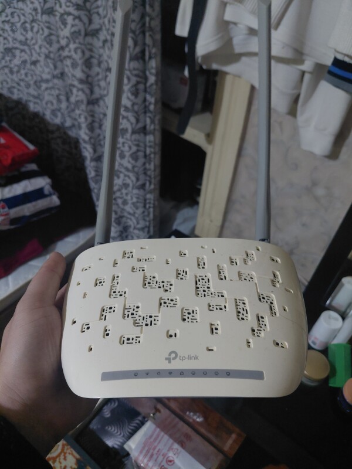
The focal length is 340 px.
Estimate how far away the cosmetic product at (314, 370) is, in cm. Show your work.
Edges: (317, 351), (310, 385)
Actual size ≈ 6.9 cm
Size in pixels = √((317 - 310)² + (385 - 351)²) = 35 px
Distance = focal length · actual size / size in pixels = 340 · 6.9 / 35 = 67.0 cm
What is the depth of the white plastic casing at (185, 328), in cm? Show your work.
Edges: (63, 320), (307, 322)
Actual size ≈ 20.3 cm
Size in pixels = √((307 - 63)² + (322 - 320)²) = 244 px
Distance = focal length · actual size / size in pixels = 340 · 20.3 / 244 = 28.3 cm
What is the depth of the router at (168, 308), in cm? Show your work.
Edges: (62, 318), (306, 318)
Actual size ≈ 20.3 cm
Size in pixels = 306 - 62 = 244 px
Distance = focal length · actual size / size in pixels = 340 · 20.3 / 244 = 28.3 cm
